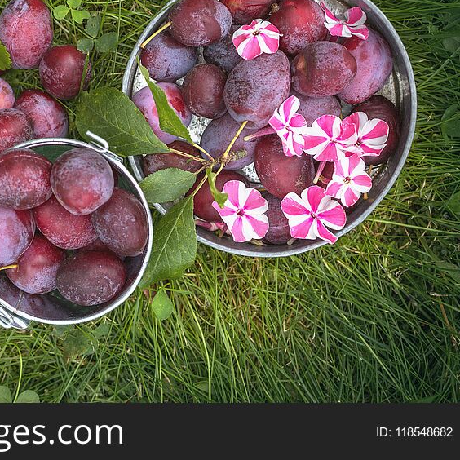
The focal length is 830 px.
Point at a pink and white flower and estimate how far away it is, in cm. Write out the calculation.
Position in the image: (313, 214)
Endpoints: (282, 202), (343, 227)
Size in the image = sqrt((343 - 282)**2 + (227 - 202)**2) = 66 px
Physical size ~ 4.3 cm
Depth = focal length * physical size / size in the image = 830 * 4.3 / 66 = 54.1 cm
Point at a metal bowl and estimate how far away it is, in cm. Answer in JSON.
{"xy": [391, 87], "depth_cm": 58.4}
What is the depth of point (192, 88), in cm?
55.6
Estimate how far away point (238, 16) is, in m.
0.57
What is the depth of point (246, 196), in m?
0.54
